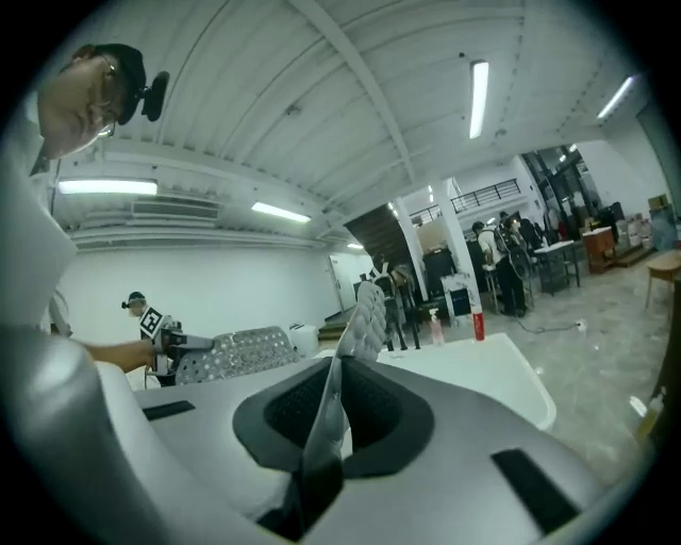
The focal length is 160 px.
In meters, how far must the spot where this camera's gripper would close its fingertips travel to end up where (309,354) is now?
3.719

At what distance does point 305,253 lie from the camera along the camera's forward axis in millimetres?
4706

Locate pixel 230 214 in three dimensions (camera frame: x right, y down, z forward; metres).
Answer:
(-2.029, -1.124, 2.493)

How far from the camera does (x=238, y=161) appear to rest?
1526 mm

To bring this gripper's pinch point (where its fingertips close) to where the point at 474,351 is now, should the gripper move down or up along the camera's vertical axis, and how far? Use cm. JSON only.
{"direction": "down", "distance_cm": 37.7}

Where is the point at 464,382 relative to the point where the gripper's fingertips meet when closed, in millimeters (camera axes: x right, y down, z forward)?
(554, 423, 431)

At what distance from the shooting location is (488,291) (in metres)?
2.476

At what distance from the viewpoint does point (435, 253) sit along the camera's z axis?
2.996m

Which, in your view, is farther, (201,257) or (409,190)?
(409,190)

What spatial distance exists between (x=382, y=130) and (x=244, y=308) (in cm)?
373.1

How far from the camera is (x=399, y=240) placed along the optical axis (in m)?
4.189

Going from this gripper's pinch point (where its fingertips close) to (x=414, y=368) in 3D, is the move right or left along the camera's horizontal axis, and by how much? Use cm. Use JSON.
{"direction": "right", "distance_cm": 42.9}

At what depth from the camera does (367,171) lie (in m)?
2.517

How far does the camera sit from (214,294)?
8.017 feet

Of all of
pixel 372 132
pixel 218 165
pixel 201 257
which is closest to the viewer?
pixel 218 165

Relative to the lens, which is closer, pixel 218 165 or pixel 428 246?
pixel 218 165

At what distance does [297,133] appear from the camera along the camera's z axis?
1.452 m

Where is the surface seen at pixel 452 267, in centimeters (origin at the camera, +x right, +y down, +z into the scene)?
(216.9, -16.6, 279.4)

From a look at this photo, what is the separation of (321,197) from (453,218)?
255.7cm

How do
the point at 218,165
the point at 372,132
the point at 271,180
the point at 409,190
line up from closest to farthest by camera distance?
1. the point at 218,165
2. the point at 372,132
3. the point at 271,180
4. the point at 409,190

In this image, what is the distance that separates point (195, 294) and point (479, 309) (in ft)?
11.777

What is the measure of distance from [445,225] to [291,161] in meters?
3.965

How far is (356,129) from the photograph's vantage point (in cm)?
158.3

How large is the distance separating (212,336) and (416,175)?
490.9cm

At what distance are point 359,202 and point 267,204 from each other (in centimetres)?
216.2

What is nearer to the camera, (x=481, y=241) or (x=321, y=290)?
(x=481, y=241)

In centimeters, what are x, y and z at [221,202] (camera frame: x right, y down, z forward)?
(-176.7, -108.3, 193.6)
